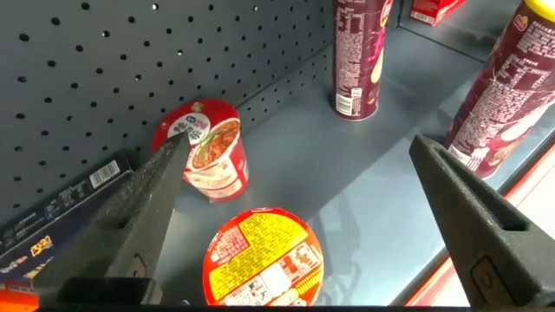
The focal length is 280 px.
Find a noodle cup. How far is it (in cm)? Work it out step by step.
Pixel: (205, 118)
Opposite edges: (174, 111), (248, 180)
Size in pixels = √((248 - 174)² + (180 - 111)²) = 101 px
Real size ≈ 11.9 cm
Distance = focal length × real size / size in pixels = 280 × 11.9 / 101 = 33.0 cm
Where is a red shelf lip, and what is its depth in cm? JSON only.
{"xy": [428, 291], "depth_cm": 27.3}
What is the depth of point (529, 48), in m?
0.18
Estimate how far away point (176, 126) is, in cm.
30.6
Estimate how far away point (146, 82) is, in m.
0.28
